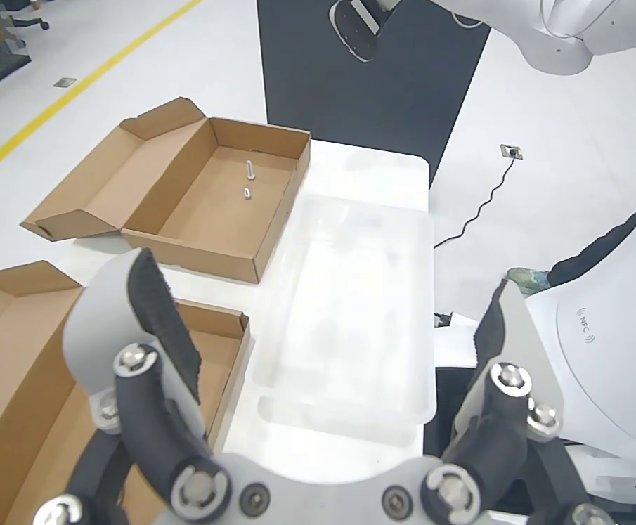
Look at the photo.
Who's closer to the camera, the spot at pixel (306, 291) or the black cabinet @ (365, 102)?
the spot at pixel (306, 291)
